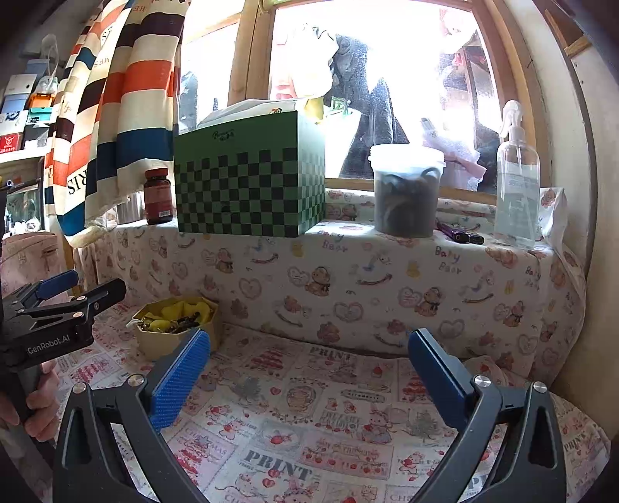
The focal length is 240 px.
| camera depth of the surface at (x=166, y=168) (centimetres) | 35.7 |
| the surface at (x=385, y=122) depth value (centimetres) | 55.2 |
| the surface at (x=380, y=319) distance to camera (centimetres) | 26.8 |
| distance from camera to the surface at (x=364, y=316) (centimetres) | 27.4 |
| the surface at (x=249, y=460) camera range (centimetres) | 13.2 |
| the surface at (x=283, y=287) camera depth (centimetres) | 29.5 |
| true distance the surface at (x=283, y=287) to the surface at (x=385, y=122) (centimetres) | 54.6 |
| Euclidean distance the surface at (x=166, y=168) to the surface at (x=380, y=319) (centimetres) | 43.4 |
